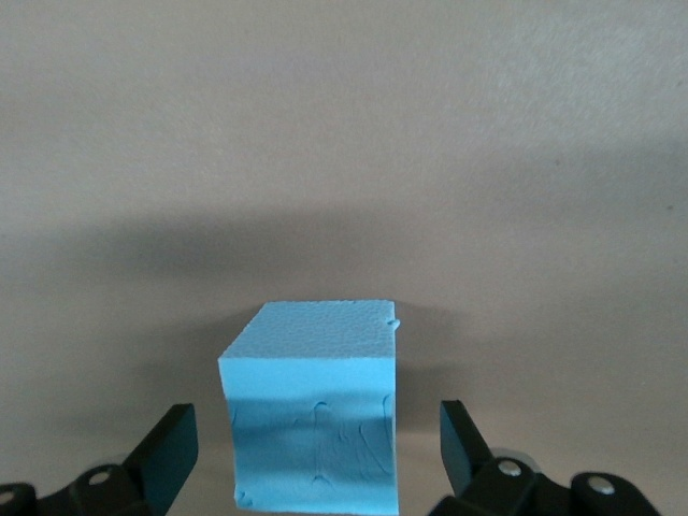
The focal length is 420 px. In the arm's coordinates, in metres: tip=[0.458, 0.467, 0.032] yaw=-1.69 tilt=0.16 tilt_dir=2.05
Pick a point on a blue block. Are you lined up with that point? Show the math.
Blue block: at (311, 425)
Spot straight below the gripper: (319, 411)
Gap right in the picture ~ 0.003 m
Gap up in the picture ~ 0.014 m, ignoring height (the point only appears below the landing spot because of the viewpoint)
Picture right, in the arm's axes = (cos(yaw), sin(yaw)) = (cos(-1.69), sin(-1.69)) = (-0.119, -0.993)
Picture up, in the arm's axes = (-sin(yaw), cos(yaw)) = (0.993, -0.119)
Move = gap right * picture right + gap up * picture up = 0.003 * (-0.119, -0.993) + 0.014 * (0.993, -0.119) = (0.014, -0.005) m
Target = tip + move = (0.458, 0.467) + (0.014, -0.005) = (0.472, 0.462) m
Length of the move = sqrt(0.014**2 + (-0.005)**2) = 0.015 m
Lined up (within 0.02 m)? 0.015 < 0.02, so yes
